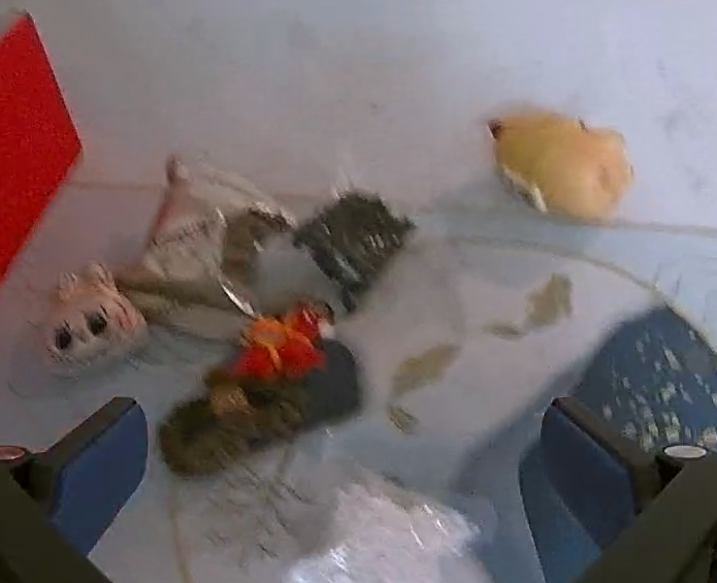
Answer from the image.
1. Does point [540, 6] or point [664, 253] sit farther from the camera?
A: point [540, 6]
B: point [664, 253]
A
2. Which sits further from the lens, point [195, 236] or point [482, 47]?
A: point [195, 236]
B: point [482, 47]
B
3. What's the depth of point [581, 238] in this frame?
A: 39 cm
B: 22 cm
C: 12 cm
A
4. nearer the camera? point [605, 233] or point [239, 555]
A: point [605, 233]
B: point [239, 555]
B
5. How far is point [664, 253] away from point [581, 238]?
A: 2 cm
B: 4 cm
C: 15 cm
D: 8 cm
B
